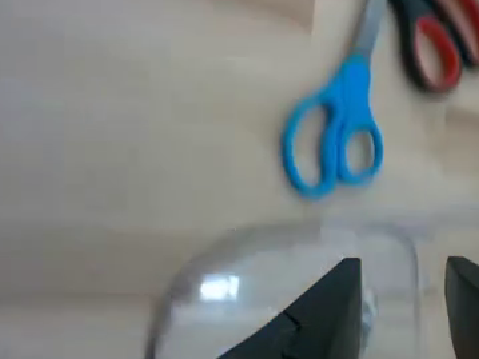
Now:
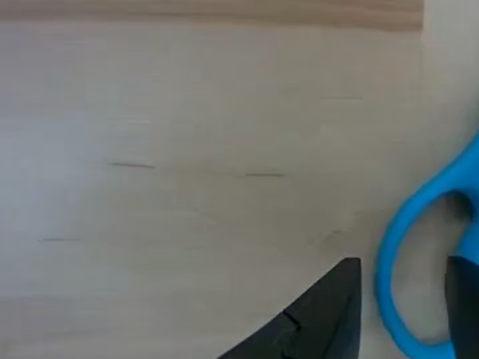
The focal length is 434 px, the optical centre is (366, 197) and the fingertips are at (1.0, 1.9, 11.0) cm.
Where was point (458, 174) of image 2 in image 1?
[325, 93]
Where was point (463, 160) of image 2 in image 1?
[328, 88]
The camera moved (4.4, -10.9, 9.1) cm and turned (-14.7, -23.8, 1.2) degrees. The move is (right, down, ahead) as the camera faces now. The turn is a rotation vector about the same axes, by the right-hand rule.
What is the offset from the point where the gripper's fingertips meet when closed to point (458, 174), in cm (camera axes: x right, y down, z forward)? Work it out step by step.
Same point in image 1: (325, 93)
Lens distortion: small
Corrected for the turn = (325, 93) rotated by (14.7, 23.8, -1.2) degrees = (513, -47)
Disparity in y = -47 - 174 = -221 px
Pixels from centre = -47 - 197 = -244 px
Depth = (focal length * move down - pixels from centre * move ahead) / disparity = (434 * (-10.9) - (-244) * 9.1) / (-221) = (-4730.6 - (-2220.4)) / (-221) = -2510.2 / (-221) = 11.4 cm
Right of the camera = (x - centre x) * depth / focal length = (458 - 366) * 11.4 / 434 = 2.4 cm
Down from the camera = (y - centre y) * depth / focal length = (174 - 197) * 11.4 / 434 = -0.6 cm
From the fingertips = (right, down, depth) - fingertips = (2.4, -0.6, 11.4) - (1.0, 1.9, 11.0) = (1.4, -2.5, 0.4) cm
Would closing now pinch that exact spot? no
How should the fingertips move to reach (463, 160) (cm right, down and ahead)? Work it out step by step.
Same point in image 1: (328, 88)
Lens distortion: small
Corrected for the turn = (328, 88) rotated by (14.7, 23.8, -1.2) degrees = (517, -54)
Disparity in y = -54 - 160 = -214 px
Pixels from centre = -54 - 197 = -251 px
Depth = (focal length * move down - pixels from centre * move ahead) / disparity = (434 * (-10.9) - (-251) * 9.1) / (-214) = (-4730.6 - (-2284.1)) / (-214) = -2446.5 / (-214) = 11.4 cm
Right of the camera = (x - centre x) * depth / focal length = (463 - 366) * 11.4 / 434 = 2.5 cm
Down from the camera = (y - centre y) * depth / focal length = (160 - 197) * 11.4 / 434 = -1.0 cm
From the fingertips = (right, down, depth) - fingertips = (2.5, -1.0, 11.4) - (1.0, 1.9, 11.0) = (1.5, -2.9, 0.4) cm
Would closing now pinch that exact spot? no
